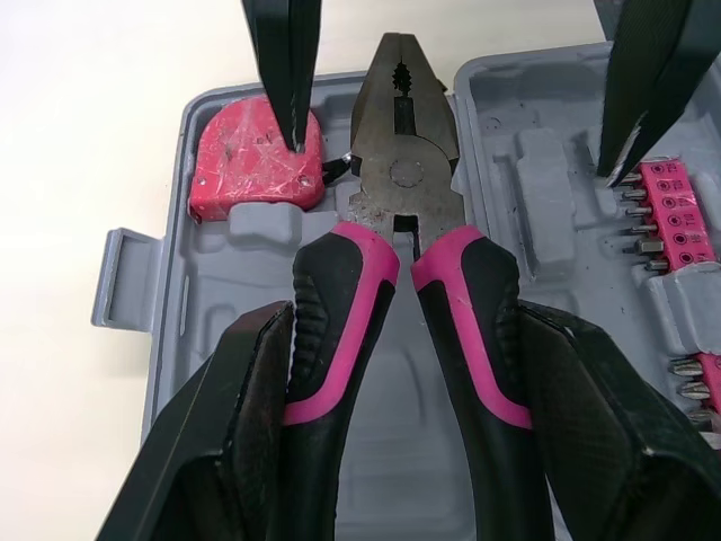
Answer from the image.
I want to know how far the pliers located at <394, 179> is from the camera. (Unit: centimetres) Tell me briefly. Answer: Depth: 10.1cm.
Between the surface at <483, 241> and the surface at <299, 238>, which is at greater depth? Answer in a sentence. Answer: That's the surface at <299, 238>.
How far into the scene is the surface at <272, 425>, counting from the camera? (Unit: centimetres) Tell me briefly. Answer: 7.6cm from the camera.
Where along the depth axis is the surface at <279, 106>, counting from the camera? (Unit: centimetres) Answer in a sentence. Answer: It's about 10.1cm away.
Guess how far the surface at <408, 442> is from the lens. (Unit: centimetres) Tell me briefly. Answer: Roughly 16.0cm from the viewpoint.
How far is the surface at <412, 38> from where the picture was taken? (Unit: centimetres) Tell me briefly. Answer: About 11.5cm.
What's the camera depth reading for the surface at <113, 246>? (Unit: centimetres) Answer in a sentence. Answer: I'd estimate 16.8cm.
